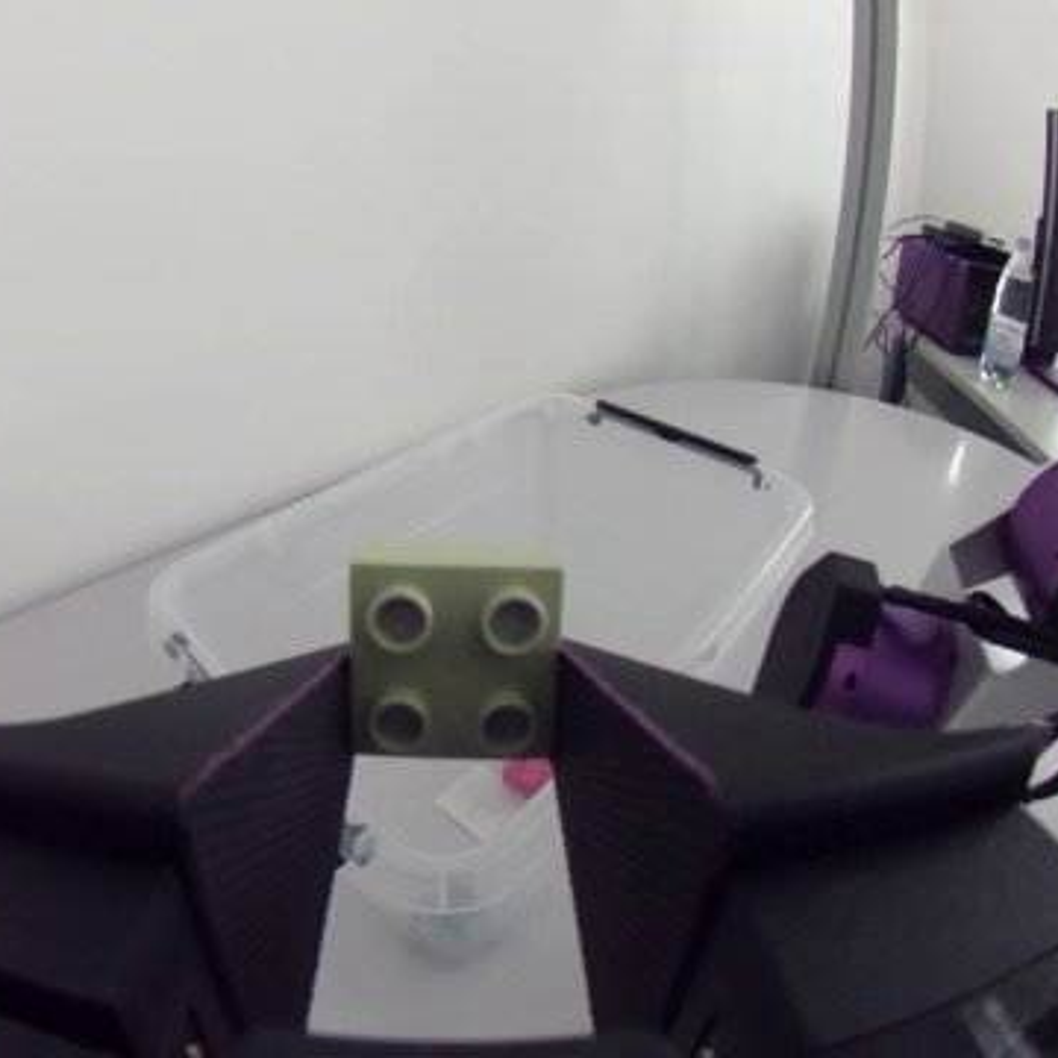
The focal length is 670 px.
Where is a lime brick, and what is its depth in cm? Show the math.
Pixel: (456, 653)
Endpoints: (449, 756), (458, 547)
Apparent size = √((458 - 449)² + (756 - 547)²) = 209 px
Real size ≈ 3.3 cm
Distance = focal length × real size / apparent size = 670 × 3.3 / 209 = 10.6 cm
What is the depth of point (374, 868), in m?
0.166
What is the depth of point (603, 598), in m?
0.433
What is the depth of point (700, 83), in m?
0.784
